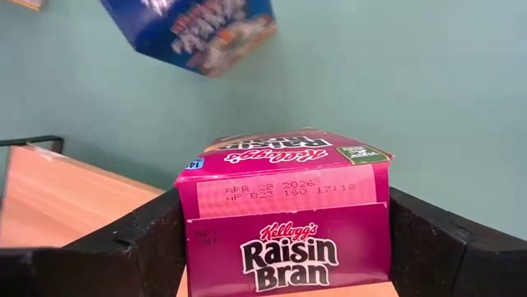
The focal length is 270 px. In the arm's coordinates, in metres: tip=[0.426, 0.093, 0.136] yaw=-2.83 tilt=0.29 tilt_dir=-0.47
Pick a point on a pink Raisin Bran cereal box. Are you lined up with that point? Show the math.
Pink Raisin Bran cereal box: pixel (284, 223)
Spot straight below the gripper: (289, 194)
Gap right in the image: about 0.002 m
Gap up in the image: about -0.001 m
Image right, in the arm's axes = (cos(yaw), sin(yaw)) = (cos(-2.83), sin(-2.83)) = (-0.952, -0.307)
Image up, in the arm's axes = (-sin(yaw), cos(yaw)) = (0.307, -0.952)
Move = gap right * image right + gap up * image up = 0.002 * (-0.952, -0.307) + (-0.001) * (0.307, -0.952) = (-0.002, 0.000) m
Goal = tip + move = (0.426, 0.093) + (-0.002, 0.000) = (0.424, 0.093) m
Distance to move = sqrt((-0.002)^2 + 0.000^2) = 0.002 m
Lined up (within 0.02 m)? 0.002 < 0.02, so yes
